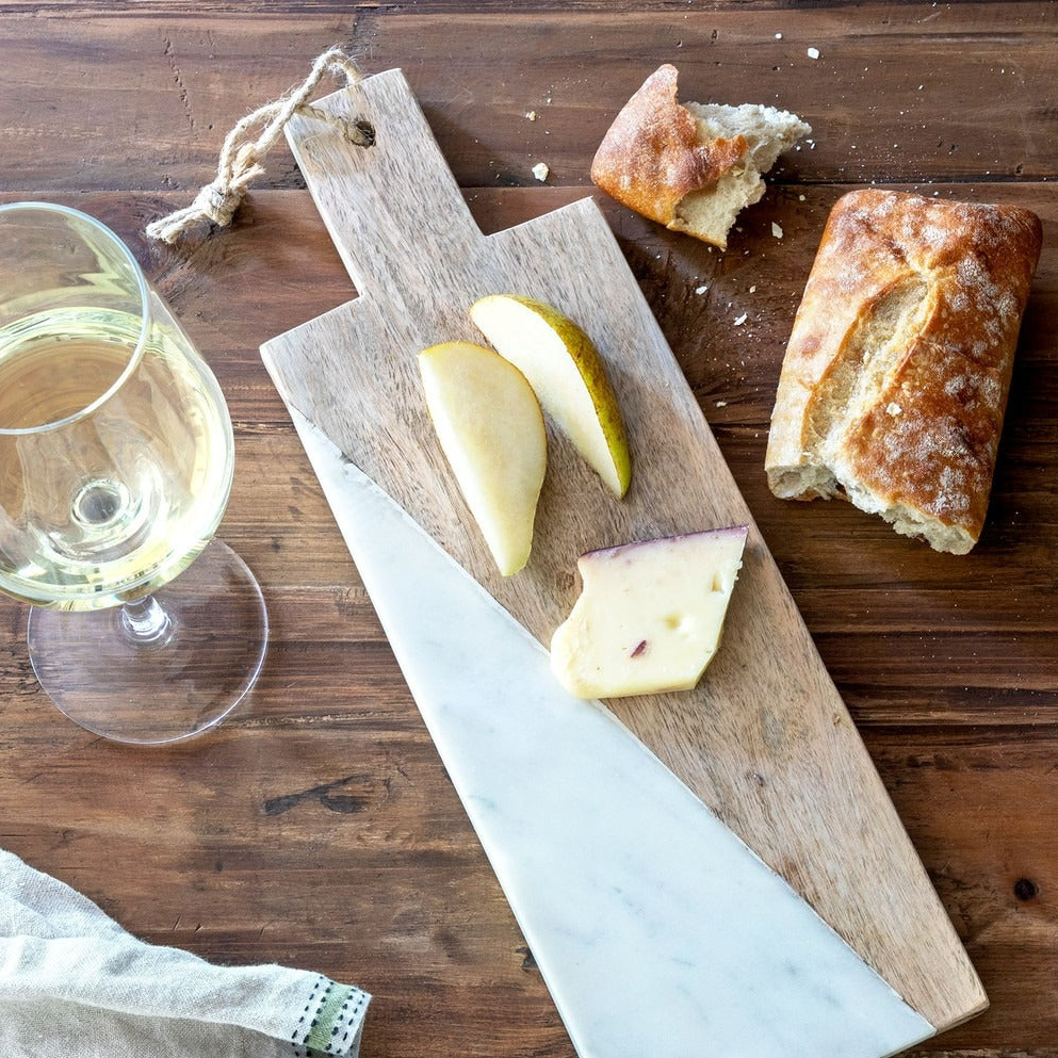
the wine glass foot at column 157, row 653 major axis length - 8.4 cm
camera range to the wine glass foot at column 157, row 653 - 69.5 cm
the cheese wedge at column 647, row 614 long side - 8.4 cm
the jute twine loop at column 256, row 151 longest dimension - 9.9 cm
breadth of the torn bread piece at column 904, row 362 - 7.9 cm
width of the cheese wedge at column 647, row 614 - 5.7 cm
width of the pear slice at column 488, row 441 - 3.7 cm
